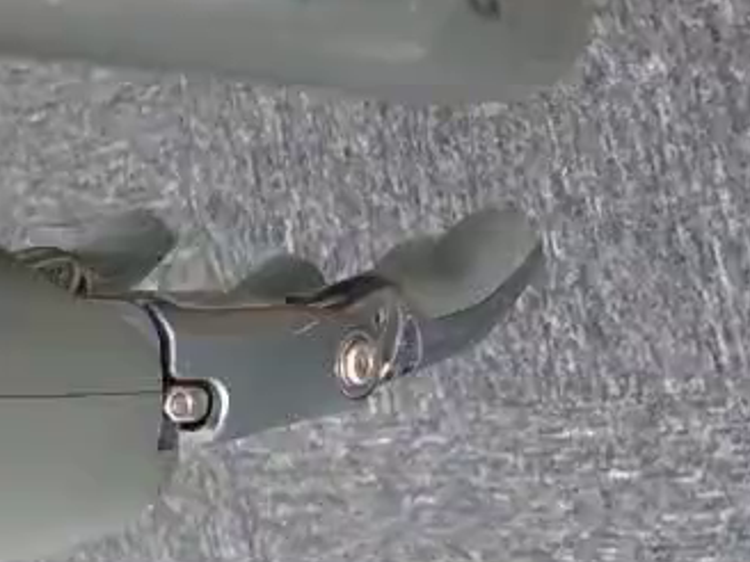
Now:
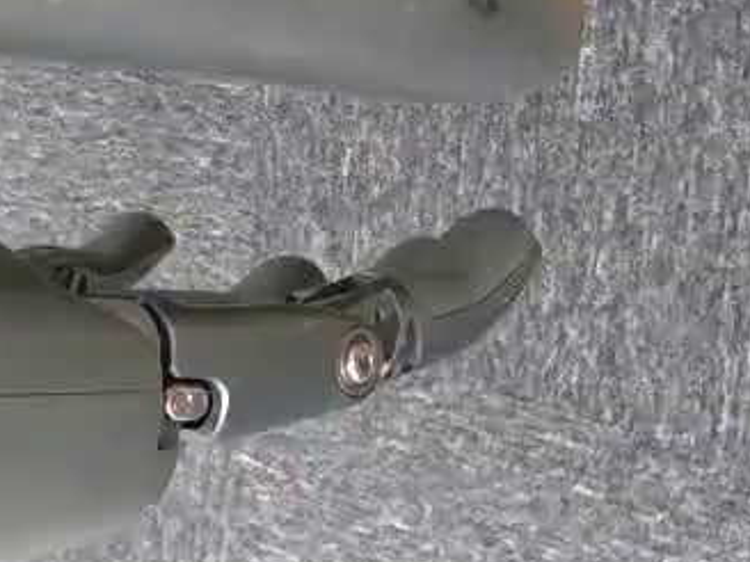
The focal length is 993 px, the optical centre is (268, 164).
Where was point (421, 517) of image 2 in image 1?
out of view
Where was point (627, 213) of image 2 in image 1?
[564, 186]
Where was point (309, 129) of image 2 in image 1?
[244, 215]
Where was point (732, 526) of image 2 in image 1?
out of view
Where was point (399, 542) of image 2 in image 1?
out of view
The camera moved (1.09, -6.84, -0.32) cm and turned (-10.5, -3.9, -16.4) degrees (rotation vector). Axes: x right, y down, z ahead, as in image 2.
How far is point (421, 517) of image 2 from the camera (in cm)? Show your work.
Same point in image 1: out of view, so can't triangulate
Estimated depth ~ 71.3 cm
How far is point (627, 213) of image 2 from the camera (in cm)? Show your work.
Same point in image 1: (564, 186)
Lens distortion: small
Without the rotation = (564, 186) rotated by (10.5, 3.9, 16.4) degrees = (648, 99)
Shift in y = 99 - 213 = -114 px
Pixels from centre = 99 - 164 = -65 px
Depth = (focal length * move down - pixels from centre * move ahead) / shift = (993 * (-6.84) - (-65) * (-0.32)) / (-114) = (-6792.12 - 20.8) / (-114) = -6812.92 / (-114) = 59.8 cm
